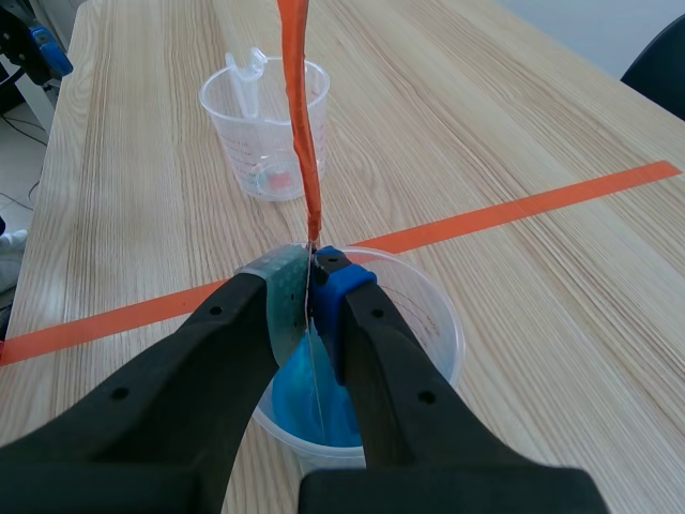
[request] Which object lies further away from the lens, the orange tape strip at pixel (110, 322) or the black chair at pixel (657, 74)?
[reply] The black chair
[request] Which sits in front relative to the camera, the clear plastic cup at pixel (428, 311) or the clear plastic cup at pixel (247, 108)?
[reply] The clear plastic cup at pixel (428, 311)
